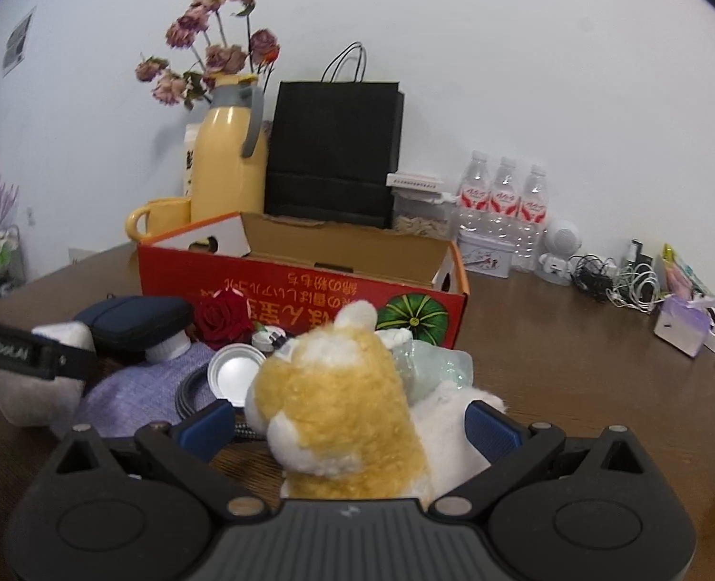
The camera's distance to pixel column 271, row 306 comes out to thirty-one centimetres.
Looking through the camera, pixel column 505, row 368 is about thirty-two centimetres away.
Depth comparison of pixel column 311, row 364 and pixel column 589, row 227: the farther is pixel column 589, row 227.
Measured from the camera, pixel column 273, row 179 is seventy centimetres away.
Measured from the camera, pixel column 393, row 430 is eleven centimetres away.
From the lens, pixel column 363, row 418 is about eleven centimetres away.
